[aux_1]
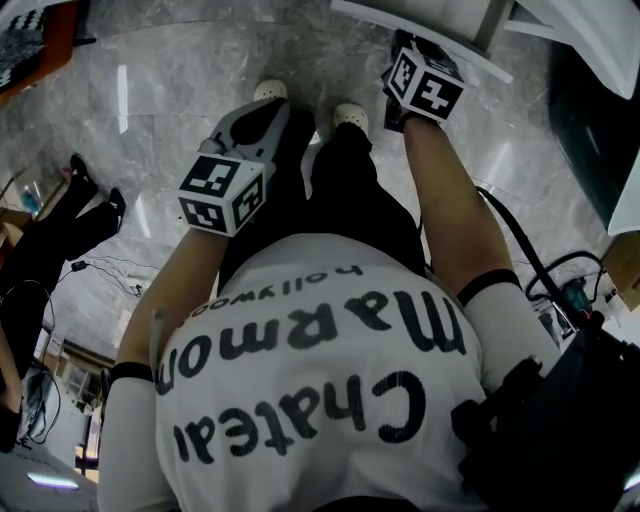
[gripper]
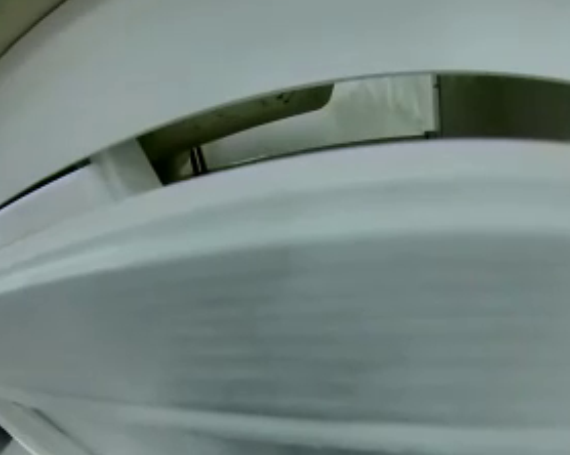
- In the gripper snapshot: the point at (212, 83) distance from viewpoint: 155 mm.
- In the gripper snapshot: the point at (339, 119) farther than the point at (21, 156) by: 398 mm.
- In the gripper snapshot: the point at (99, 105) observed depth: 169 mm.
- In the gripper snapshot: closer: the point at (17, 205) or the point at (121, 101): The point at (121, 101).
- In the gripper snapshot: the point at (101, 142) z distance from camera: 177 mm.
